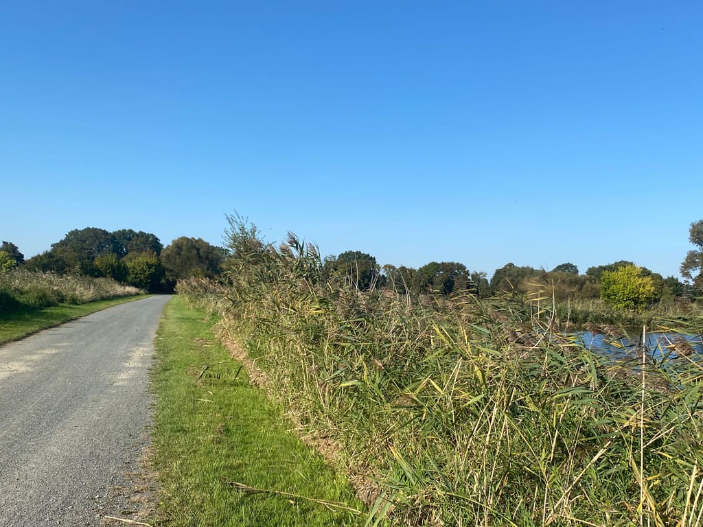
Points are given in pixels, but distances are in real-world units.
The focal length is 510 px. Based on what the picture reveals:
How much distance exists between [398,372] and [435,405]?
130 centimetres

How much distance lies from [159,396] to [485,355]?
6240 millimetres

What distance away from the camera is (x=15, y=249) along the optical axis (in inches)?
2840

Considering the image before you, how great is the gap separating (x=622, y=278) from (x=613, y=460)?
14726 mm

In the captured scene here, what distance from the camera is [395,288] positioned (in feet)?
22.6

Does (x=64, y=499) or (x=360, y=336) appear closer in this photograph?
(x=64, y=499)

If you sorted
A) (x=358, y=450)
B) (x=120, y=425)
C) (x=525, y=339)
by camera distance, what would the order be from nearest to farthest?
(x=525, y=339) < (x=358, y=450) < (x=120, y=425)

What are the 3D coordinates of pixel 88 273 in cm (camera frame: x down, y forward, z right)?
(118, 5882, -3051)

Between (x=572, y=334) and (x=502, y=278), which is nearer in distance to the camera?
(x=572, y=334)

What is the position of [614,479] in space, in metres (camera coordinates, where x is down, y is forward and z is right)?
(1.24, 2.91, 1.51)

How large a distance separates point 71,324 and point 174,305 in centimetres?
1837

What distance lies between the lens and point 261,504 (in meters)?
4.38

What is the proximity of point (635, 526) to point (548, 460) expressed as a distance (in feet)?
2.03

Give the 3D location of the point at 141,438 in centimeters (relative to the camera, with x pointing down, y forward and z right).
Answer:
(208, 598, -249)

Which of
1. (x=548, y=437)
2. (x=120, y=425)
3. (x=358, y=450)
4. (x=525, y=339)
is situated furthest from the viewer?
(x=120, y=425)

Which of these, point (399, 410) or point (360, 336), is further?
point (360, 336)

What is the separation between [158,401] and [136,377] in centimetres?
213

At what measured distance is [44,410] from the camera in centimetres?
699

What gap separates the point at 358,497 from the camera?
470 cm

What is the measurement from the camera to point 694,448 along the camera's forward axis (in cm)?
261

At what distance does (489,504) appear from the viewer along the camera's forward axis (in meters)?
3.15

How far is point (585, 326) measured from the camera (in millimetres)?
4278

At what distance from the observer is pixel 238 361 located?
11.9 m
